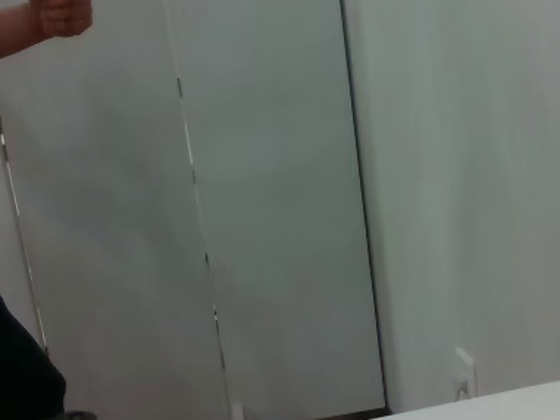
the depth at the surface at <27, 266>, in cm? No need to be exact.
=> 170 cm
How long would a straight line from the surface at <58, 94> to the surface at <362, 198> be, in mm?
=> 579 mm
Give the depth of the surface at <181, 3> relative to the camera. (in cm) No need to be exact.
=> 157 cm
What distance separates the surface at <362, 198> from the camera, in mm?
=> 1683 mm
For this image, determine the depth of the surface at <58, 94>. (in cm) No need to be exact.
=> 162 cm
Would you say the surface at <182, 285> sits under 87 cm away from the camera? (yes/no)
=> no
